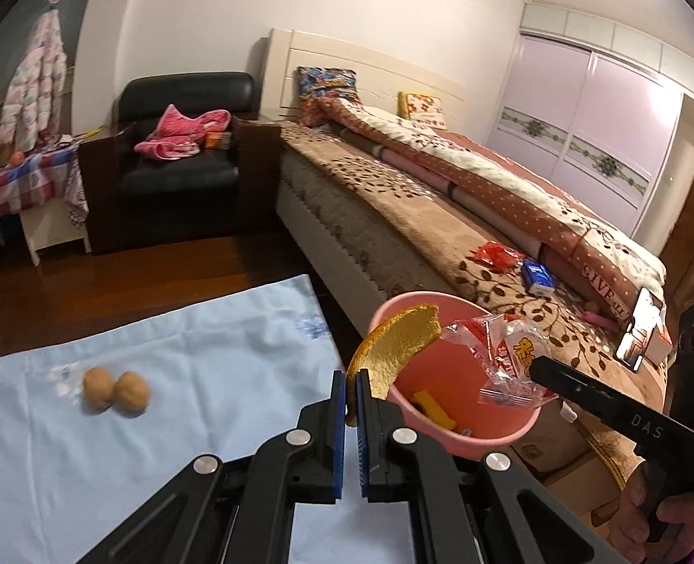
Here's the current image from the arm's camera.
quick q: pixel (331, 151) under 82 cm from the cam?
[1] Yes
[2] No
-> [2] No
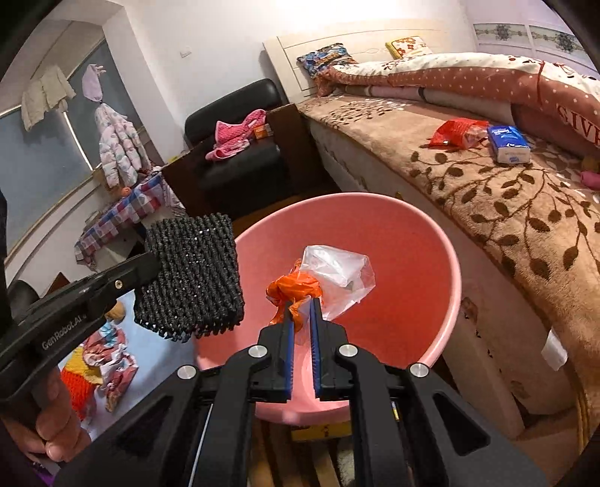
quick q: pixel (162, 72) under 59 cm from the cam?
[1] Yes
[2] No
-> [2] No
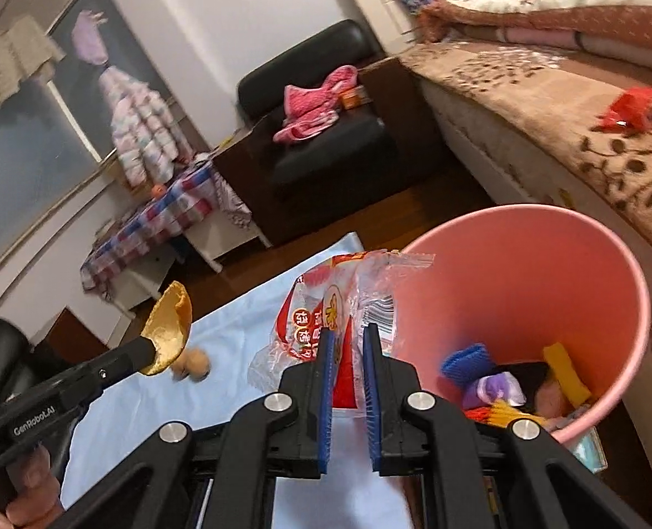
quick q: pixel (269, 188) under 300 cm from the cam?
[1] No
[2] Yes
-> [2] Yes
